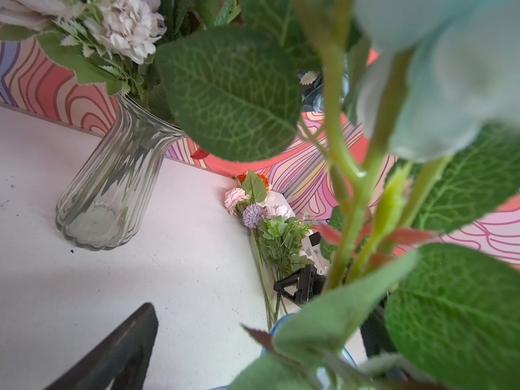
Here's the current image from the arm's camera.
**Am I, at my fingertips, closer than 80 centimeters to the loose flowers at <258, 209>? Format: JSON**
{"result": true}

